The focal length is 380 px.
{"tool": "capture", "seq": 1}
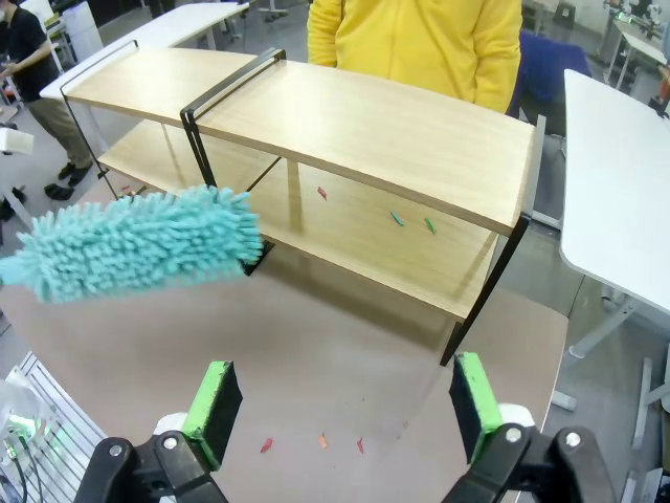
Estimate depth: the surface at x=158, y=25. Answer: 66.6 inches.
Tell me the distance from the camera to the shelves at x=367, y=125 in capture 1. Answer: 16.4 inches.
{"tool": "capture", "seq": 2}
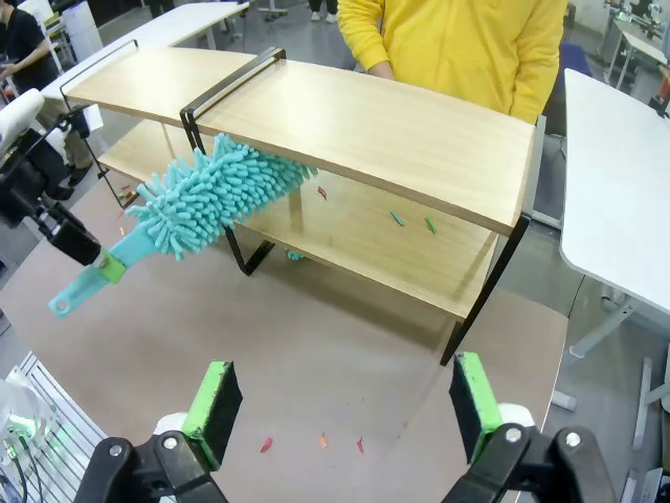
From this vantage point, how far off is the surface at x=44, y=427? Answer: 24.8 inches.
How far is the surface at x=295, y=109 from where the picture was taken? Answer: 17.4 inches.
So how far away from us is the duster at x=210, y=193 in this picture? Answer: 16.0 inches.
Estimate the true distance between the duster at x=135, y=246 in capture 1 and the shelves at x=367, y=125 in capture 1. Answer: 11.3 inches.
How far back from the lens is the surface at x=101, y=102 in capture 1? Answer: 20.3 inches.
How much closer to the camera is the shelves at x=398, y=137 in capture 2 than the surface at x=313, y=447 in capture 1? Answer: 4.8 inches.
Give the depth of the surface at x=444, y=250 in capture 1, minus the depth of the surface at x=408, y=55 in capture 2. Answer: -6.8 inches.
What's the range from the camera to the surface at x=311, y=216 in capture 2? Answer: 22.7 inches.
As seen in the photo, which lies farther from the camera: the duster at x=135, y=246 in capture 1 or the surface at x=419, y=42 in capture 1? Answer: The surface at x=419, y=42 in capture 1.
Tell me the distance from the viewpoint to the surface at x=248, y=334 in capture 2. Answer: 25.2 inches.
